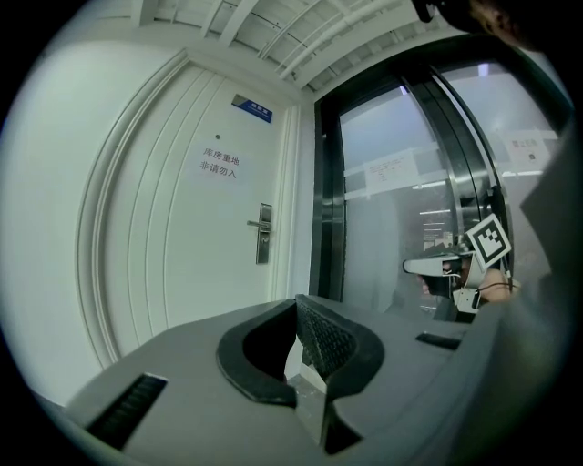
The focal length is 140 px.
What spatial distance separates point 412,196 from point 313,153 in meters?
0.799

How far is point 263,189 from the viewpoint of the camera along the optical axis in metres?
0.769

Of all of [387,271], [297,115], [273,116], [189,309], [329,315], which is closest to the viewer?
[329,315]

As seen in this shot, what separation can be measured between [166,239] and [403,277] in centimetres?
114.8

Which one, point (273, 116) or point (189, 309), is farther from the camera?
point (273, 116)

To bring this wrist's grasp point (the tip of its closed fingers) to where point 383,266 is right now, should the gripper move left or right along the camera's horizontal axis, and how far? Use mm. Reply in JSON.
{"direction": "right", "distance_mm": 509}

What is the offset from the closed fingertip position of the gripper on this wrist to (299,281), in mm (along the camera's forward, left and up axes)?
(738, -27, -270)

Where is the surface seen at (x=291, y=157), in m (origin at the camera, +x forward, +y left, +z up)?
(0.864, 0.013, 0.506)

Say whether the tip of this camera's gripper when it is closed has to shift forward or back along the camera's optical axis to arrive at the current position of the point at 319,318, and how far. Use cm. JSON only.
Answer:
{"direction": "back", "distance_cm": 3.2}

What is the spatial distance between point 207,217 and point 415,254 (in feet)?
3.458

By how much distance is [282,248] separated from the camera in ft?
2.533

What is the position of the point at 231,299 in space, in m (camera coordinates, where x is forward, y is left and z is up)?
(0.606, 0.307, -0.341)

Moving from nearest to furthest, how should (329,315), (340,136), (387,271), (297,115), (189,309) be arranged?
1. (329,315)
2. (189,309)
3. (387,271)
4. (297,115)
5. (340,136)

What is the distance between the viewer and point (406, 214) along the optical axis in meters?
0.634

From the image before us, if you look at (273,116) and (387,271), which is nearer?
(387,271)

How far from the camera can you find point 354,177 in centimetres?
90.3

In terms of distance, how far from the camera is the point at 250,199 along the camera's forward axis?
713mm

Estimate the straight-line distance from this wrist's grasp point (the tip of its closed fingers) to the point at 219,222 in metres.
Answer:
0.619

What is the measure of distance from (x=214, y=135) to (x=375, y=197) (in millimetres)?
1006

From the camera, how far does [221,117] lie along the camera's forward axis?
606 mm

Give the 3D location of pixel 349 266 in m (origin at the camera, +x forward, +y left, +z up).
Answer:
(0.854, -0.365, -0.230)

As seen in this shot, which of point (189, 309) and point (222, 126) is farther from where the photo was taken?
point (222, 126)

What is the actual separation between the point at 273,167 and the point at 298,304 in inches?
34.19

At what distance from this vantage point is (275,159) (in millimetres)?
835

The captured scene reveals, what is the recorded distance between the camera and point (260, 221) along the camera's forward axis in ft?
2.427

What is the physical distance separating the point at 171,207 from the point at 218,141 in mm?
420

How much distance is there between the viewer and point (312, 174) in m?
1.014
